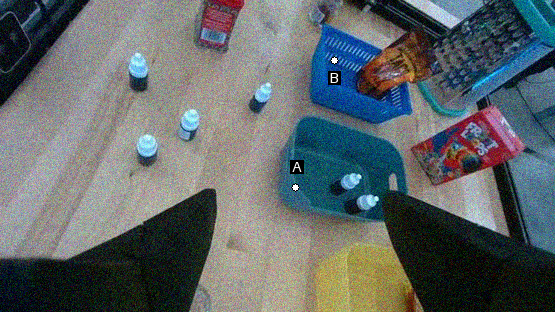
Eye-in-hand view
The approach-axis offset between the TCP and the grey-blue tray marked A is 15.7 cm.
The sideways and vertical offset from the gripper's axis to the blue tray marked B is 8.4 cm right and 3.8 cm up.
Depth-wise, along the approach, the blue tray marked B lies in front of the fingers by 39.1 cm.
